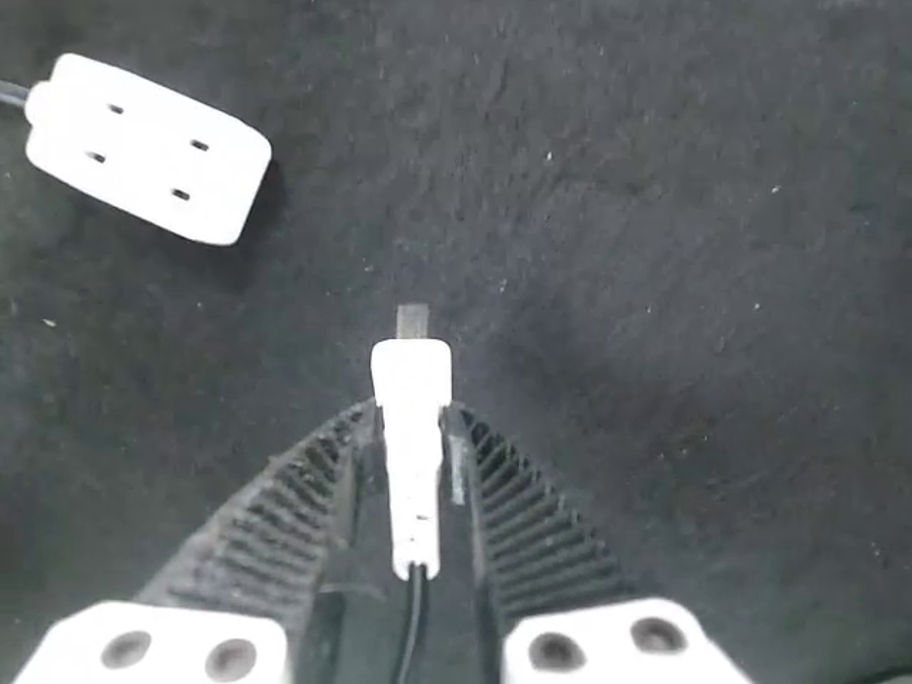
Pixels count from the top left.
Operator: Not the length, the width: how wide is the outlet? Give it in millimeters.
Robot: 29 mm
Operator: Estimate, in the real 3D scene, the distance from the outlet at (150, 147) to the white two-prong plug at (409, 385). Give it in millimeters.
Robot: 83 mm
